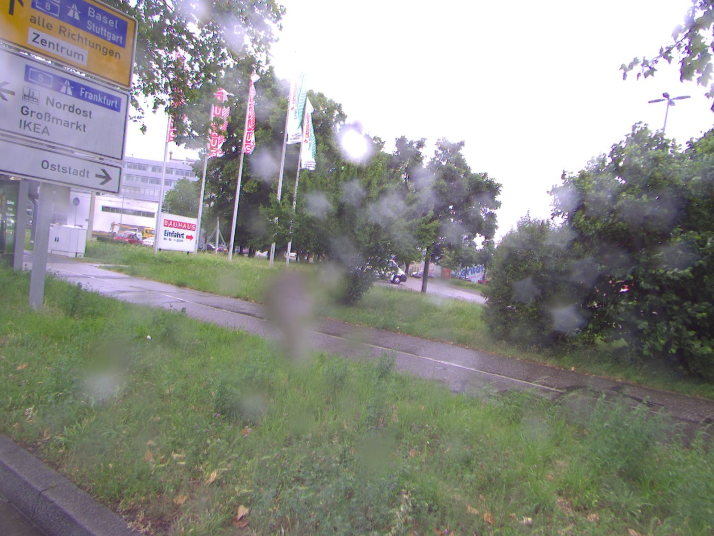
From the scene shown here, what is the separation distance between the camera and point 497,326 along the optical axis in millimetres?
9949

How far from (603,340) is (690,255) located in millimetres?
3035

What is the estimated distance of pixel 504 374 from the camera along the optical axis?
7135mm

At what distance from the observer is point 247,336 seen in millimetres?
7204

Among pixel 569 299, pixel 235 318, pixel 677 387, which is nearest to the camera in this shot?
pixel 677 387

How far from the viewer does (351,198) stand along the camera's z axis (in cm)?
1228

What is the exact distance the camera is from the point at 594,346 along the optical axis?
30.9 ft

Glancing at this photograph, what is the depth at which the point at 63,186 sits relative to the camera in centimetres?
722

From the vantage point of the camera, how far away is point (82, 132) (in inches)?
290

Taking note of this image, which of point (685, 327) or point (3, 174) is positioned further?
point (685, 327)

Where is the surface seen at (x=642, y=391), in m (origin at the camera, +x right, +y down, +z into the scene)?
(4.75, 1.97, 7.03)

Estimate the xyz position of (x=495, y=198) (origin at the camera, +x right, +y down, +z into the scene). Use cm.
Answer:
(619, -301, 1946)

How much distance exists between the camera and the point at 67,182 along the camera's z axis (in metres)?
7.28

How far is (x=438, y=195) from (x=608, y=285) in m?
9.37

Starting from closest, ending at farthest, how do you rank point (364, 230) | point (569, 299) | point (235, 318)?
point (569, 299) < point (235, 318) < point (364, 230)

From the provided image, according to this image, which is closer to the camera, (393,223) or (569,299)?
(569,299)

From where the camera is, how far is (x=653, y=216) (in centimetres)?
835

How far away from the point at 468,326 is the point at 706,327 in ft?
17.8

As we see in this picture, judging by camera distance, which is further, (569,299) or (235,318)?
(235,318)

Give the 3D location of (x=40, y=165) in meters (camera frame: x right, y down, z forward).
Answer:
(-4.79, -1.48, 7.00)

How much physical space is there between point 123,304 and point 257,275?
33.8 feet

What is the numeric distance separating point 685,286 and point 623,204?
1738 mm

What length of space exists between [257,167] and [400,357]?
42514 millimetres
